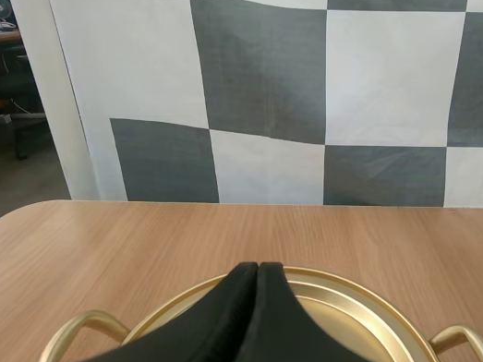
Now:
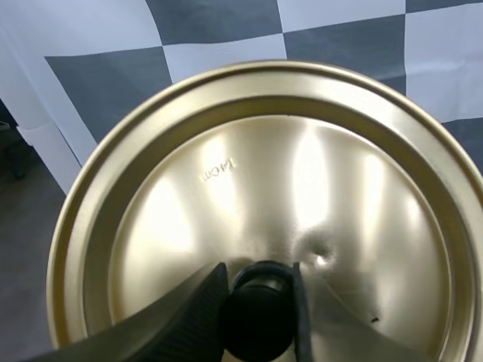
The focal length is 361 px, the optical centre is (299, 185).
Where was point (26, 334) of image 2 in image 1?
out of view
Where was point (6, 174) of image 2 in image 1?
[9, 153]
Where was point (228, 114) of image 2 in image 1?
out of view
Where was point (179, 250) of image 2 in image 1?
out of view
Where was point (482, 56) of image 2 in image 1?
out of view
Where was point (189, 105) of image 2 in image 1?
out of view
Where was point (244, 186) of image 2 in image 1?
out of view
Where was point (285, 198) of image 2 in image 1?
out of view
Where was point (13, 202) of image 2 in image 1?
[4, 177]
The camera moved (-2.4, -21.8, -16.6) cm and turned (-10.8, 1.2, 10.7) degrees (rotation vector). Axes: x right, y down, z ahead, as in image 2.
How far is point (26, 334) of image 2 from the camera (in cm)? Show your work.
Match in image 1: out of view, so can't triangulate
Depth ≈ 150.3 cm
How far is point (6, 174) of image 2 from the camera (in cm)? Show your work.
Match in image 1: (9, 153)
Lens distortion: small
Without the rotation = (9, 153) rotated by (10.8, -1.2, -10.7) degrees = (-17, 140)
Shift in y = 140 - 174 = -34 px
Pixels from centre = 140 - 185 = -45 px
Depth = (focal length * move down - pixels from centre * move ahead) / shift = (361 * (-21.8) - (-45) * (-16.6)) / (-34) = (-7869.8 - 747) / (-34) = -8616.8 / (-34) = 253.4 cm
